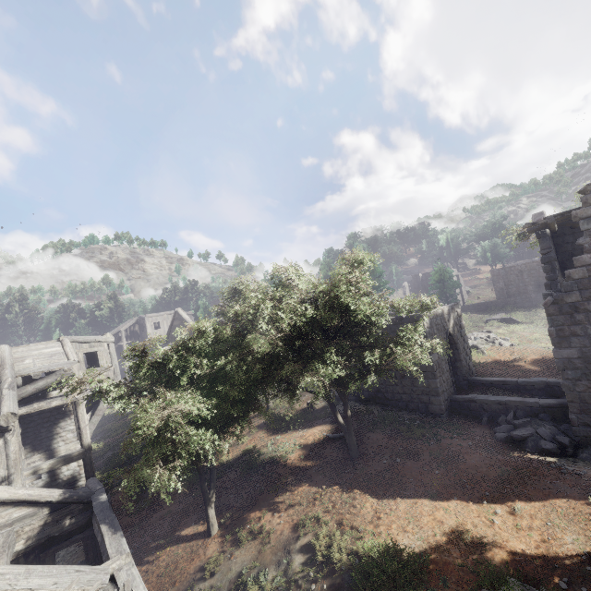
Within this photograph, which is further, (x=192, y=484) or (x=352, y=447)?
(x=192, y=484)

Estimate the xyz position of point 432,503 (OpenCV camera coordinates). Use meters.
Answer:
(4.22, 6.41, 9.09)

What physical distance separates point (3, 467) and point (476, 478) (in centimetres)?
1709

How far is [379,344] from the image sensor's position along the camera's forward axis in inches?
462

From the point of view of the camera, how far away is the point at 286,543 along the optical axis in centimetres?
923

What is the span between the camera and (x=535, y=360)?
20500 mm

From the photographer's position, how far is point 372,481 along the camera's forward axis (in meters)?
10.5

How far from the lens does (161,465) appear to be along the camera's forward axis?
833 centimetres

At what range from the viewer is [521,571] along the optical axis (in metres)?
6.87

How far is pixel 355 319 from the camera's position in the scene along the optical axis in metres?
10.3

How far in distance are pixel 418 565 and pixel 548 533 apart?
11.6 feet

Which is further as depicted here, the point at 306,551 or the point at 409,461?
the point at 409,461

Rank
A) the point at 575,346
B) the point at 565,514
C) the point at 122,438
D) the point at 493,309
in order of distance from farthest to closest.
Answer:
the point at 493,309
the point at 122,438
the point at 575,346
the point at 565,514

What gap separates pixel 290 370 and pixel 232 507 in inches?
239

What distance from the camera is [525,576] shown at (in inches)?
265

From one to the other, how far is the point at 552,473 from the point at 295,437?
10397mm

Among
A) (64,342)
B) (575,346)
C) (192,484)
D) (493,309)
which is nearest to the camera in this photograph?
(575,346)

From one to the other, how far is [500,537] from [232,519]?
8.67 m

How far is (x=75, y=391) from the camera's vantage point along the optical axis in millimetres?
9125

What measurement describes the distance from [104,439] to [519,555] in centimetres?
2887

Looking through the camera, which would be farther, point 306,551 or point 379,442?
point 379,442

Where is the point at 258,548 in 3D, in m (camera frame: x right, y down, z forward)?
(-1.20, 8.12, 9.50)

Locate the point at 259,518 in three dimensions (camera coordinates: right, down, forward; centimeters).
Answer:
(-130, 797, 1055)
